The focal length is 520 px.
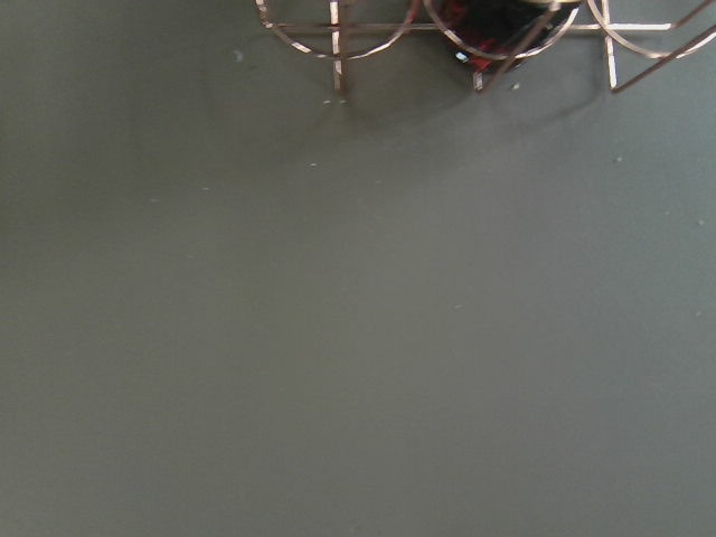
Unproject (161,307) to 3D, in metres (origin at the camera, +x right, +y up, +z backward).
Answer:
(-0.121, -0.022, -0.321)

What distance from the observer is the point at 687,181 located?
34.6 cm

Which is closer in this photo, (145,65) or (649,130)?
(145,65)

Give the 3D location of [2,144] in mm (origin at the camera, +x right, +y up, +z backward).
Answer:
(-218, 78, -317)

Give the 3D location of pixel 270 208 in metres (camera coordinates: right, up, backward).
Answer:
(-0.056, 0.040, -0.328)

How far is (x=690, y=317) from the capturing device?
344 millimetres

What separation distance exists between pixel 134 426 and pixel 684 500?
357mm

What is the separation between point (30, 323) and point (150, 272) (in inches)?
3.05

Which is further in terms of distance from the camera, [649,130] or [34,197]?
[649,130]

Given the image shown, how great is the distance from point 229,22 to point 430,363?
250 millimetres

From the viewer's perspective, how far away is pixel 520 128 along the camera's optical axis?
34.0 cm

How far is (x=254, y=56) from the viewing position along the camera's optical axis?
0.33 metres

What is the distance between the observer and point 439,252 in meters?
0.33

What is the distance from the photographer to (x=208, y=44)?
1.072ft

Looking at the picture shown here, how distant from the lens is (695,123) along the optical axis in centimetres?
34.8

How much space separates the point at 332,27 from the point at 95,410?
0.918 feet

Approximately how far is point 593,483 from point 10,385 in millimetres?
371

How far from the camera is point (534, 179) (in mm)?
340

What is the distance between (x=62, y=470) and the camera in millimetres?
314

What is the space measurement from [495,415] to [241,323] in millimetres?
172

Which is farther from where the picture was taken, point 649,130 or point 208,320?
point 649,130
